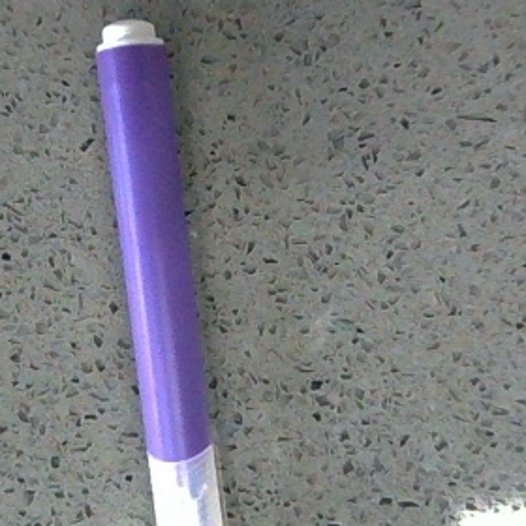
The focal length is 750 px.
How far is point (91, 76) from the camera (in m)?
0.17
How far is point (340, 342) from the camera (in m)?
0.17
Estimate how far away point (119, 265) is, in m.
0.17
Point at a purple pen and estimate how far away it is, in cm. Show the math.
Position in the image: (154, 295)
Edges: (131, 316), (198, 308)
Size in the image = sqrt((198 - 131)^2 + (316 - 308)^2) = 67 px
True size ≈ 1.5 cm
Distance = focal length * true size / size in the image = 750 * 1.5 / 67 = 16.8 cm
